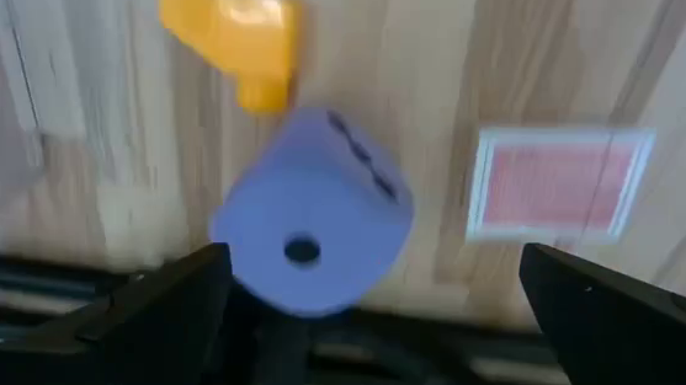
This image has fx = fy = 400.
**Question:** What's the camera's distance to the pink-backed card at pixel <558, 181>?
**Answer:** It's 22.6 cm away.

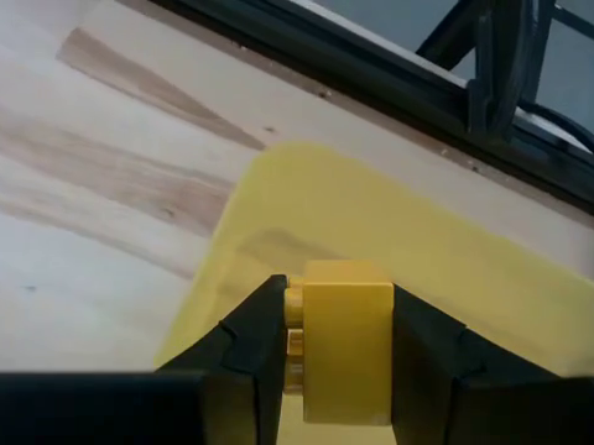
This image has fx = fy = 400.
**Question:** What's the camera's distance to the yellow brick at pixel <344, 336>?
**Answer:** It's 8.6 cm away.

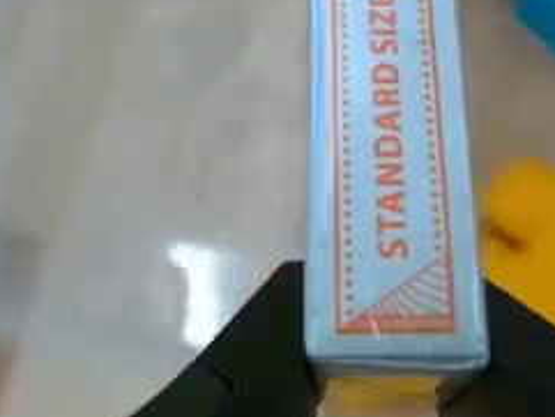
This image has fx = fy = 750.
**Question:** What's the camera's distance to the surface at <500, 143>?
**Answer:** It's 27.2 cm away.

